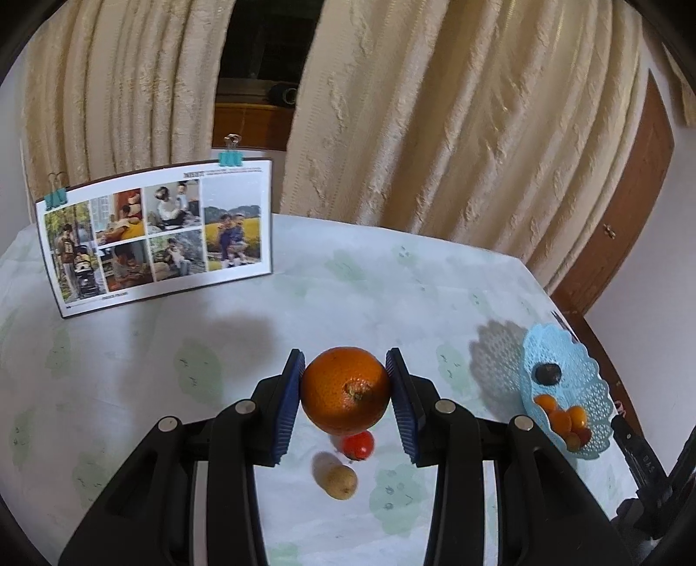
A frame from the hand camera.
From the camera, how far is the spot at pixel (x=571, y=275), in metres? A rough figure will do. 1.24 metres.
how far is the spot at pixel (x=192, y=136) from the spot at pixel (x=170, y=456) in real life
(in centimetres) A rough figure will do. Just about 58 centimetres.
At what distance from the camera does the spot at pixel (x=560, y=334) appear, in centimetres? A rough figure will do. Around 31 centimetres.
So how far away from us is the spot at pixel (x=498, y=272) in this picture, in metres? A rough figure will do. Looks like 0.50 metres.
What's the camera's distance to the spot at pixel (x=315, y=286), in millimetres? That's 335 millimetres.
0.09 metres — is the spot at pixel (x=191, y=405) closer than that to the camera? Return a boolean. False
